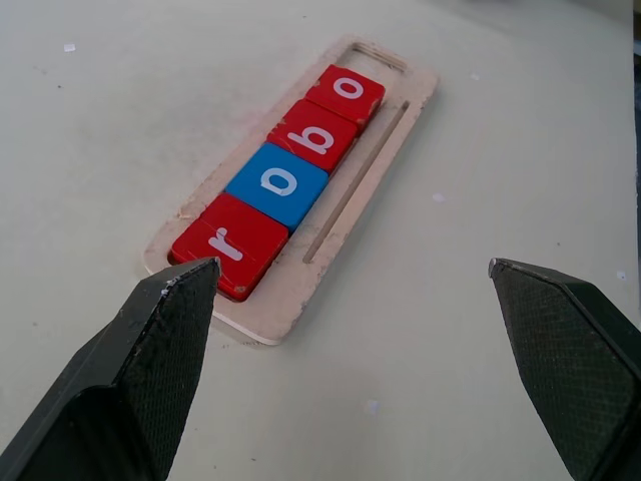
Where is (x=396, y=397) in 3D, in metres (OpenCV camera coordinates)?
(0.026, 0.053, 0.133)

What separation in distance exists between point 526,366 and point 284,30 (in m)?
0.209

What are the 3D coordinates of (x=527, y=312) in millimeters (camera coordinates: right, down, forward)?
(45, 15, 86)

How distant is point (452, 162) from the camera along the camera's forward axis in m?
0.192

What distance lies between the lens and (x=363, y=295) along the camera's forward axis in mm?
150

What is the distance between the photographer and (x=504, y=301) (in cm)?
9.6

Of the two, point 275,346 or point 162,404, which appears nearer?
point 162,404

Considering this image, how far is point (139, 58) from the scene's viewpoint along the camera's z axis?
192 millimetres

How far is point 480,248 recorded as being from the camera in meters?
0.170

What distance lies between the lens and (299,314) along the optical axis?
13.7 cm

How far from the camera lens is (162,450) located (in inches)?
2.64

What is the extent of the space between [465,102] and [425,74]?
0.027m

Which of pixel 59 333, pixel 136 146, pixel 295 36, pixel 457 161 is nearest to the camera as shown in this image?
pixel 59 333

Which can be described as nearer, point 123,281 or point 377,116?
point 123,281

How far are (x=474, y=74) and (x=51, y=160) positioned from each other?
8.69 inches

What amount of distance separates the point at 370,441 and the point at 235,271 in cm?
7.1

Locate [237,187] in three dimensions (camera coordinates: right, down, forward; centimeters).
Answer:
(-3.1, -2.1, 15.2)

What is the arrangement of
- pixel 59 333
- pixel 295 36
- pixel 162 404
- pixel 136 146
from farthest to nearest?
pixel 295 36 → pixel 136 146 → pixel 59 333 → pixel 162 404

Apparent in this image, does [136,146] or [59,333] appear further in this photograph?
[136,146]

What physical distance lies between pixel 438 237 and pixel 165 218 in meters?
0.112

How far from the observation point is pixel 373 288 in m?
0.152

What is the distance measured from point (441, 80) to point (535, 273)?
0.170 meters

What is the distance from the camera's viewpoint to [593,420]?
2.55 inches
